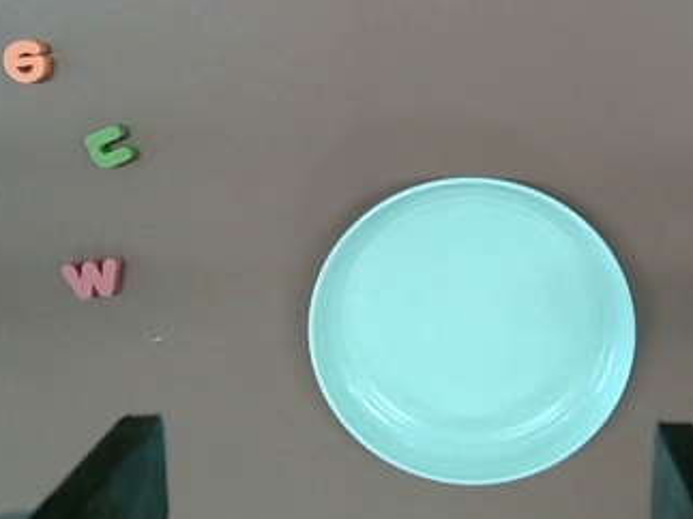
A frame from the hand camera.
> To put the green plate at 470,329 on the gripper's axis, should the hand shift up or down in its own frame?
Down.
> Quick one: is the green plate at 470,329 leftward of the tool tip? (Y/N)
N.
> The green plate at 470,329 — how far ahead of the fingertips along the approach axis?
About 0.348 meters.
